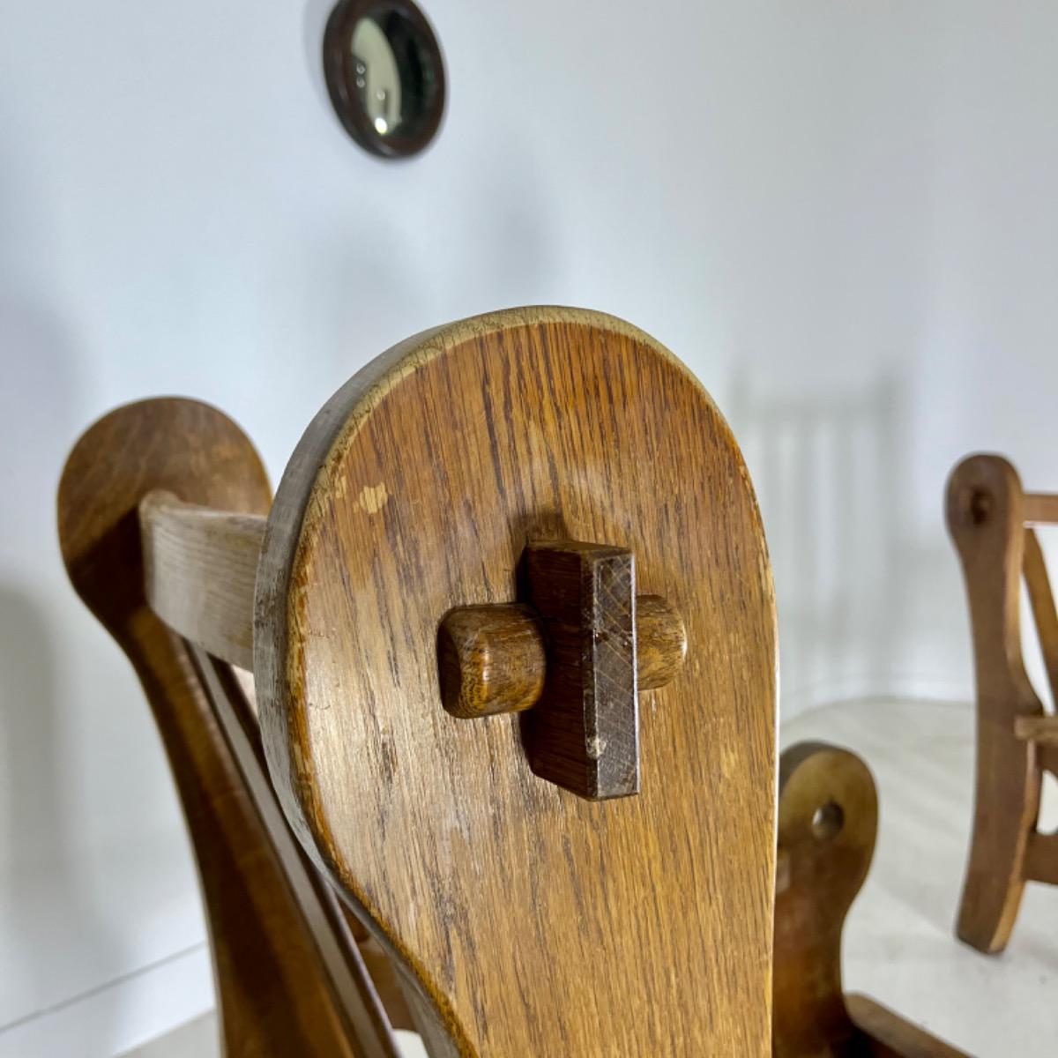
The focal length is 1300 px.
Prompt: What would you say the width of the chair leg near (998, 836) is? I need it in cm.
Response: 7.5 centimetres

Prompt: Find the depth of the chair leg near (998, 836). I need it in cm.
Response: 178.7 centimetres

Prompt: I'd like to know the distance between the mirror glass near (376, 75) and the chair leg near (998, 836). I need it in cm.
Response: 134.1 centimetres

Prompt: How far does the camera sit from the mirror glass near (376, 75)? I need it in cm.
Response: 175.2 centimetres

